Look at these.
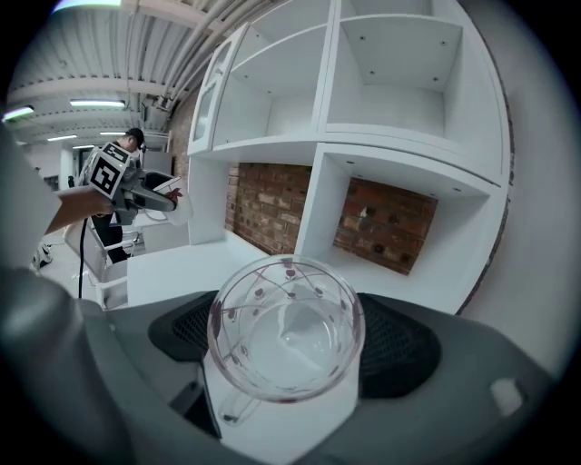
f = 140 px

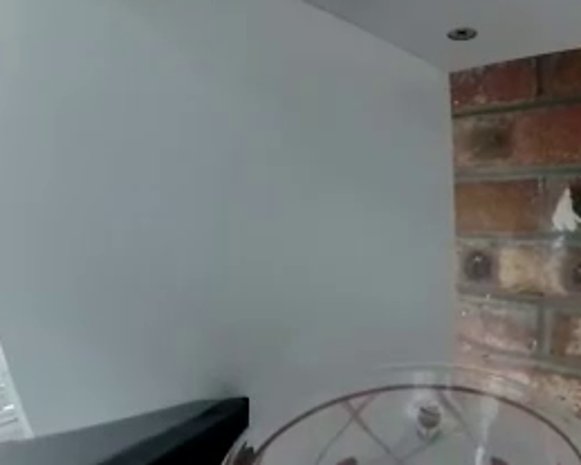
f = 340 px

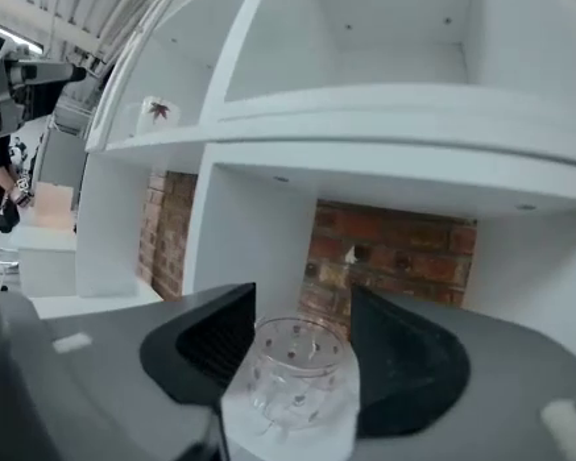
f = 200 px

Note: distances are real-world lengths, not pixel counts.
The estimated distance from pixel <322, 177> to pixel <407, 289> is 13.9 in.
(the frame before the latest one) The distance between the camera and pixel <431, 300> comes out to 7.7 in.
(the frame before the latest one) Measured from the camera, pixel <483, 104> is 10.5 in away.
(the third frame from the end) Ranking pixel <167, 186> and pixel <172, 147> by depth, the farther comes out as pixel <172, 147>.
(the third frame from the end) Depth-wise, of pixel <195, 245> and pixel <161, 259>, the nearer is pixel <161, 259>.
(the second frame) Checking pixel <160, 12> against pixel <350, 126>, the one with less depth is pixel <160, 12>.
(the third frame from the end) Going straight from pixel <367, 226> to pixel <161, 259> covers 38.3 in.
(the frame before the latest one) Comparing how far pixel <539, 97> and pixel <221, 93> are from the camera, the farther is pixel <539, 97>.
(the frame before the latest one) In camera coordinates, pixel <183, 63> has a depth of 4.2 in.
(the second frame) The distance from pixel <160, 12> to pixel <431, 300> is 7.6 in.
